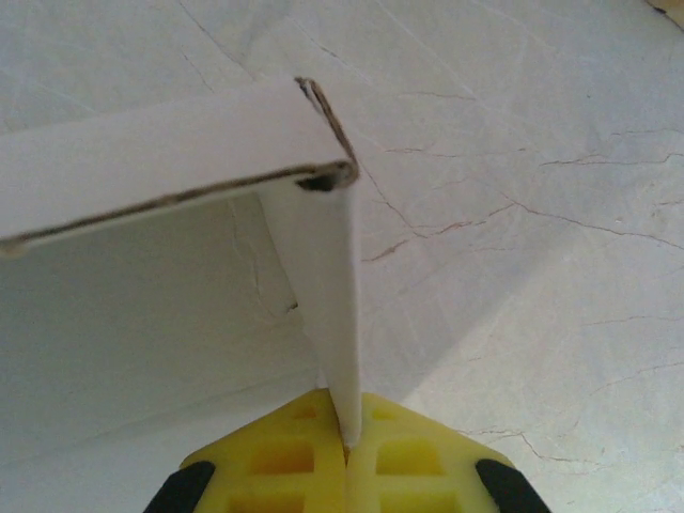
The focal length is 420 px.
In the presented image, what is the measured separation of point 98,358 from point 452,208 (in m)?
0.12

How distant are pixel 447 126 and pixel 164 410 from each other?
0.12 m

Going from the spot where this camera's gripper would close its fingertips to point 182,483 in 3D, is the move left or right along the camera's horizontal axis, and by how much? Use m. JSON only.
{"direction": "left", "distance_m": 0.023}

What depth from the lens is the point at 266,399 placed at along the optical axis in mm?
137

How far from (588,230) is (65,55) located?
0.553ft

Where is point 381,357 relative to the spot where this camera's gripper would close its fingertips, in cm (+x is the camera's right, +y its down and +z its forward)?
(1.3, -0.2, 4.7)

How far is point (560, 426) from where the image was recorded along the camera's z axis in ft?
0.53

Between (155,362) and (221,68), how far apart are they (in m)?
0.09

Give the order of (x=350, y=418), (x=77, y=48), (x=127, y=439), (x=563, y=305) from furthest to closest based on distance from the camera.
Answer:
(x=563, y=305) > (x=127, y=439) > (x=77, y=48) > (x=350, y=418)

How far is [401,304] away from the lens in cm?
13.8

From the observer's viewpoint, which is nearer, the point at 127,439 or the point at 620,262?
the point at 127,439

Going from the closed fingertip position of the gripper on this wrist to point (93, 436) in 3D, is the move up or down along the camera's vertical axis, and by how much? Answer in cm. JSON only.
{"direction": "down", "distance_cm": 2.0}

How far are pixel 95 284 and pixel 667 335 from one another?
0.668 ft

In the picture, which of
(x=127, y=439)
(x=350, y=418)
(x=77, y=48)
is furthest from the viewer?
(x=127, y=439)

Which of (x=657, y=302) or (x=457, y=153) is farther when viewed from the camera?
(x=657, y=302)

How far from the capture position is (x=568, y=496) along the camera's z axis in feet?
0.55

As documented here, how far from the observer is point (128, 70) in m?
0.11

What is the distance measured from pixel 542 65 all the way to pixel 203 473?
0.474 ft

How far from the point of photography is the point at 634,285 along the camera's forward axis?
15.5 centimetres

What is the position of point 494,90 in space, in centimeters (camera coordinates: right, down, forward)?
(4.9, -5.3, 13.1)

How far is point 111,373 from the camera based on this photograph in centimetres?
12.5

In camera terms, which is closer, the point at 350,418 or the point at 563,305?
the point at 350,418

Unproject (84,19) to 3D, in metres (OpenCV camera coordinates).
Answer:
(-0.064, -0.061, 0.106)

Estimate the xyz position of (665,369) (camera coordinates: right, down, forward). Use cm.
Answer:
(13.1, 4.4, 16.5)

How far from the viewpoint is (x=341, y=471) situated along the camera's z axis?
2.41 inches

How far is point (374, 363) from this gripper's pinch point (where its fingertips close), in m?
0.05

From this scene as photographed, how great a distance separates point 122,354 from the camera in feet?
0.41
